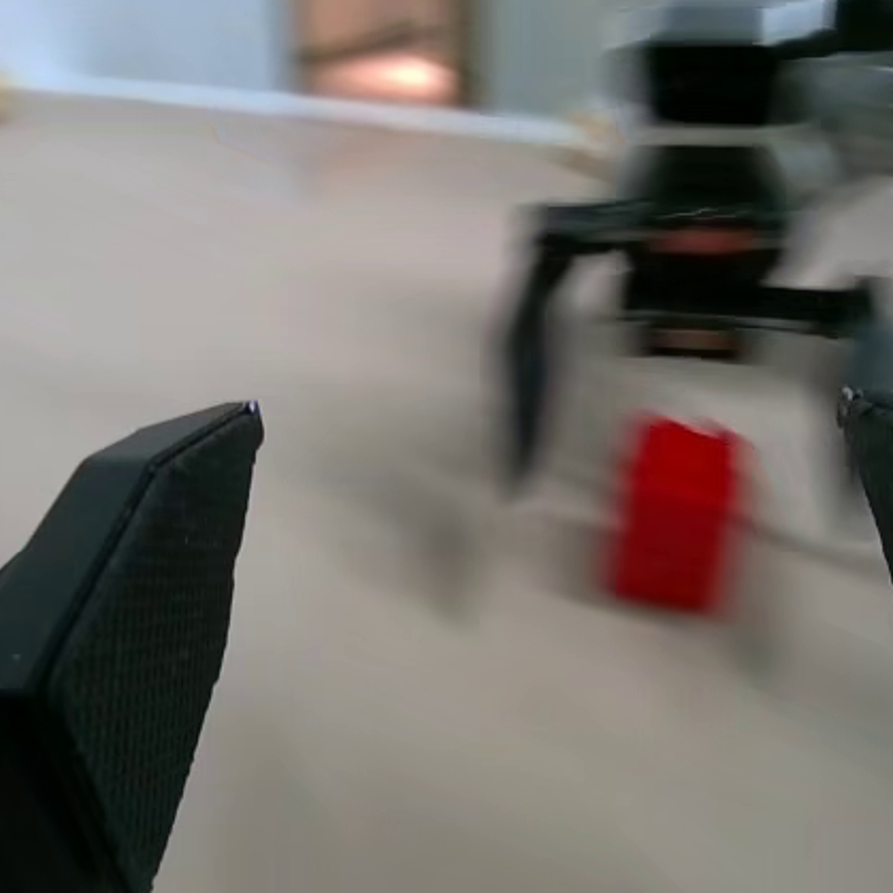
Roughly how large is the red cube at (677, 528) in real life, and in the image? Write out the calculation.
True size ≈ 4.8 cm
Edge pixels: (663, 609), (696, 431)
Size in the image = √((696 − 663)² + (609 − 431)²) = 181 px
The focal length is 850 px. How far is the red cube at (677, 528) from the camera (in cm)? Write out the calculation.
Depth = focal length × true size / size in the image = 850 × 4.8 / 181 = 22.5 cm
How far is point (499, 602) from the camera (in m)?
0.22
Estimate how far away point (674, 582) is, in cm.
21.3
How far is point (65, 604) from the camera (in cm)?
6.0
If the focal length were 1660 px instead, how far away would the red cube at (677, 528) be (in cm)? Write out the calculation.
Depth = focal length × true size / size in the image = 1660 × 4.8 / 181 = 44.0 cm
